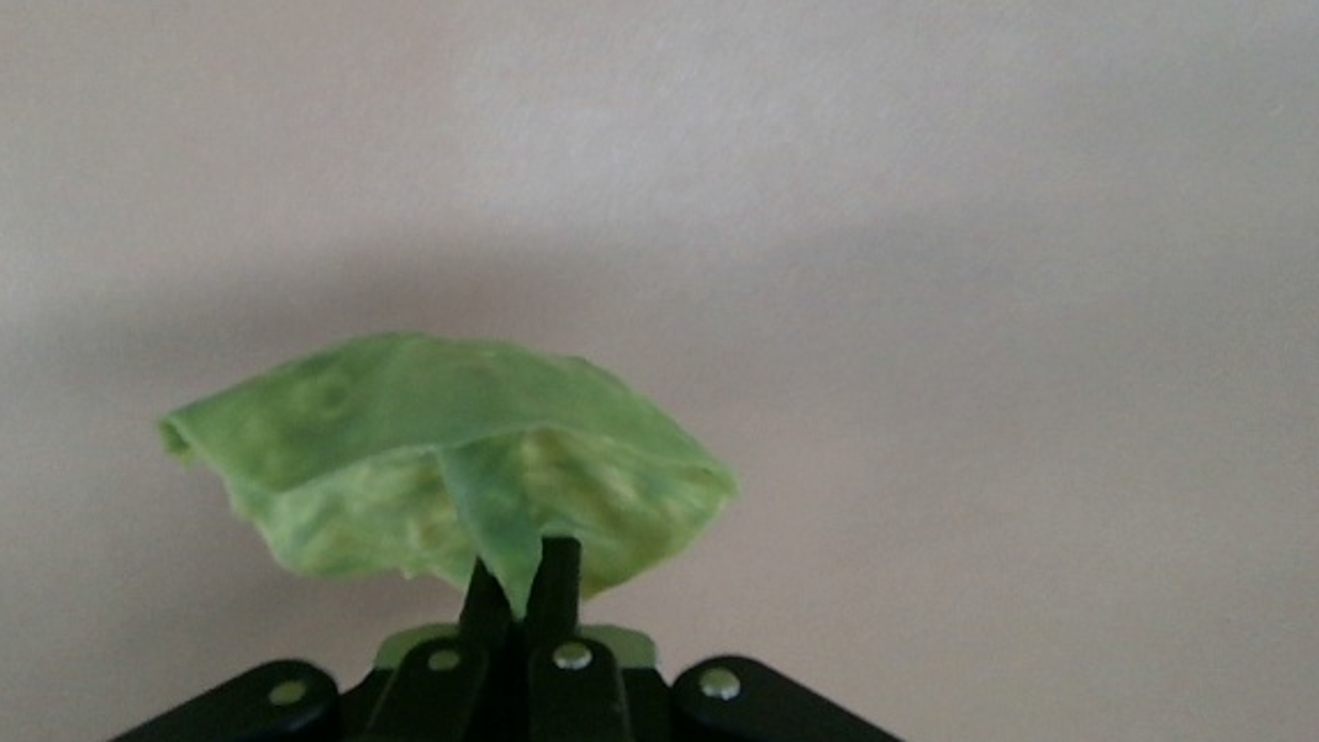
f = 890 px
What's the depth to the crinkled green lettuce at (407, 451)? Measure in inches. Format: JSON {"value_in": 5.4}
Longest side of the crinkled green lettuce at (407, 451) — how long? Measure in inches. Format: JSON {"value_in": 3.6}
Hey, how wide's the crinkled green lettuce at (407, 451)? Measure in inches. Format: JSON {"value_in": 1.7}
